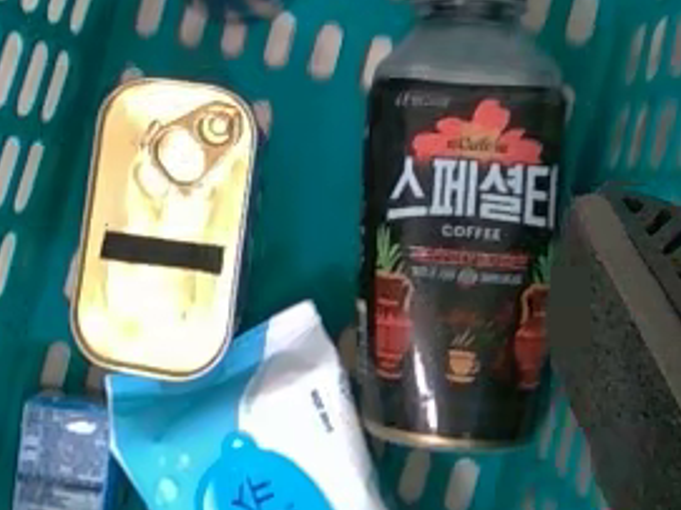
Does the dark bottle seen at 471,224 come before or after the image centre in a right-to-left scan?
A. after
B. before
B.
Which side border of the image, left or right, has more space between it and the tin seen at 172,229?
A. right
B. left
A.
